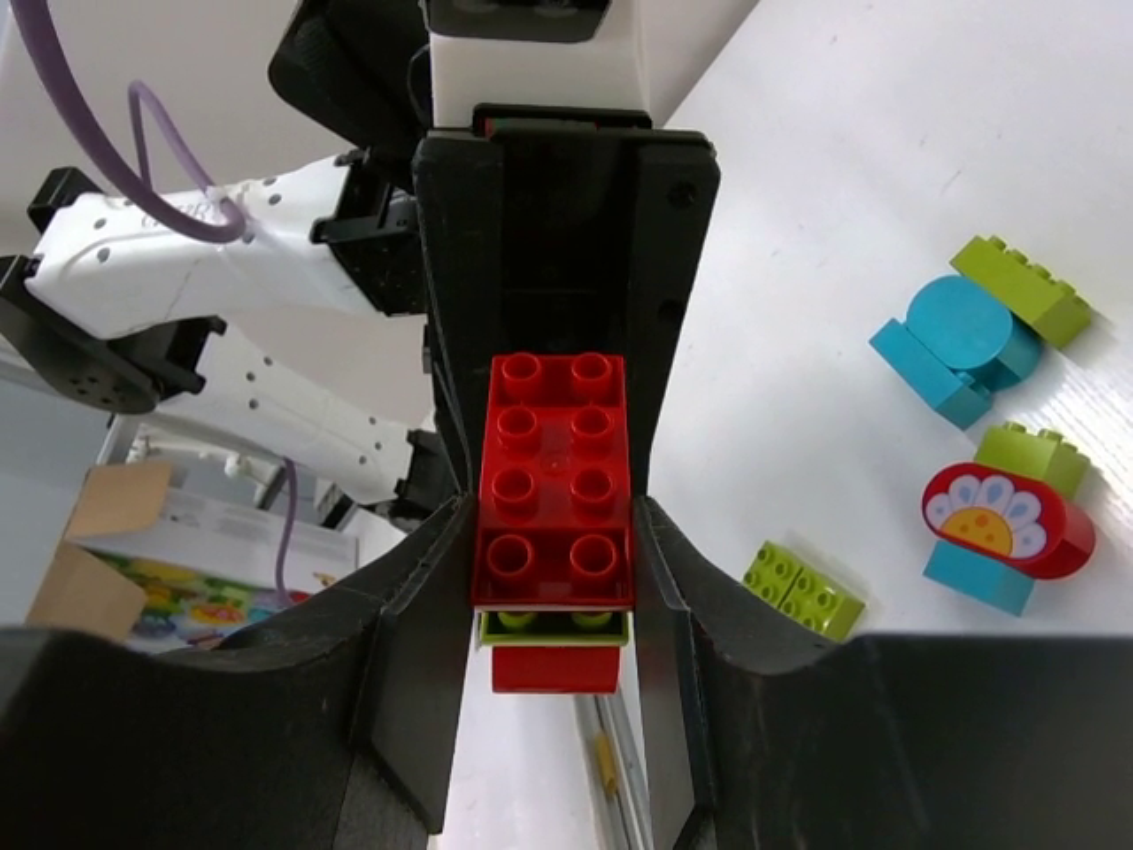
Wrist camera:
the green brick at <1045, 301> - width: 2.4 cm
the green brick at <1045, 301> maximum length: 6.8 cm
viewer distance to the green brick at <1045, 301>: 32.0 cm
